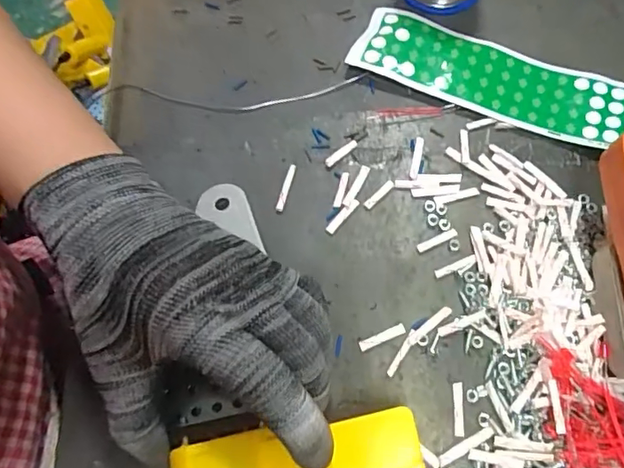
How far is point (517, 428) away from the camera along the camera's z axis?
268mm

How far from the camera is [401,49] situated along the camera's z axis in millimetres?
355

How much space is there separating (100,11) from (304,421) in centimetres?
106.0

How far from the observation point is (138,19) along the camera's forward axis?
0.383 meters

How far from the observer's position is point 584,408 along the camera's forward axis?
262 millimetres

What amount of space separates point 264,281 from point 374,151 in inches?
5.50

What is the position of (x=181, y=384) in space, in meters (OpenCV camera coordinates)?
(-0.062, 0.074, 0.269)

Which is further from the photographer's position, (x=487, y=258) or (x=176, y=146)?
(x=176, y=146)

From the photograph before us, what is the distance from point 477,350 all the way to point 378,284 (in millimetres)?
69

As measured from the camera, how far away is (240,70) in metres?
0.369

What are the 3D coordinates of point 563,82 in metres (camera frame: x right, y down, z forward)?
(0.177, -0.108, 0.343)

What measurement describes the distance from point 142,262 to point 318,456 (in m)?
0.109

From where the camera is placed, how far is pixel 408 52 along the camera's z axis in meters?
0.352

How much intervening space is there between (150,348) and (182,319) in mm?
26

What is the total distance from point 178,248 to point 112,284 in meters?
0.030

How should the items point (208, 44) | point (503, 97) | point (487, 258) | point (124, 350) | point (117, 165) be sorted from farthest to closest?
point (208, 44) > point (503, 97) > point (487, 258) > point (117, 165) > point (124, 350)

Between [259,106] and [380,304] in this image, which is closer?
[380,304]

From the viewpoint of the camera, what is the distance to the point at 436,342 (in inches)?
11.49

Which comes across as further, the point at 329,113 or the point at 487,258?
the point at 329,113

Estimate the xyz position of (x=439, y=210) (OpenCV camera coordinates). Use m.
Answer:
(0.081, -0.015, 0.319)

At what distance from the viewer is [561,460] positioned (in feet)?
0.838

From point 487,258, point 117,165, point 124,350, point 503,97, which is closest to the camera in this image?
point 124,350

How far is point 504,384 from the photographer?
0.280 metres
